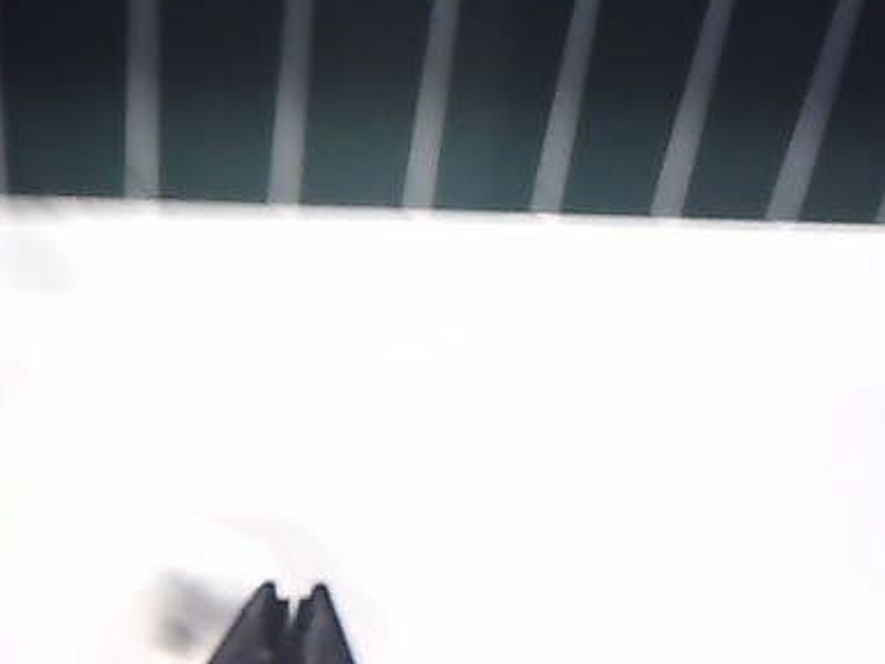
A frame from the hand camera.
The gripper's remaining advance to be level with the mug is 12.3 centimetres.
The side offset from the fingertips to the mug works out to 8.7 centimetres to the left.
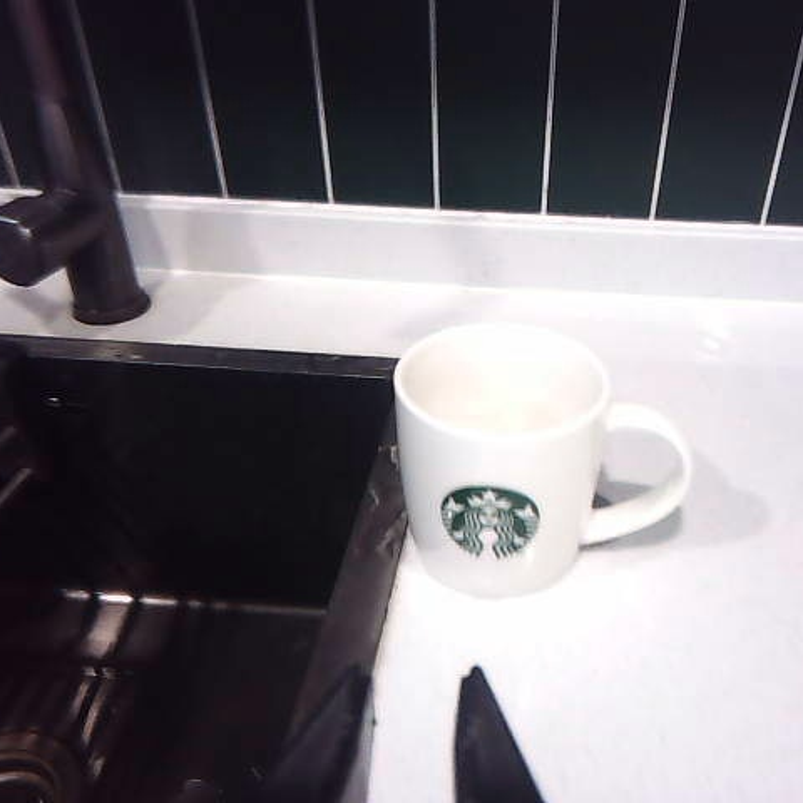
The gripper's remaining advance to be level with the white mug handle is 19.8 centimetres.
The side offset from the fingertips to the faucet works out to 25.7 centimetres to the left.
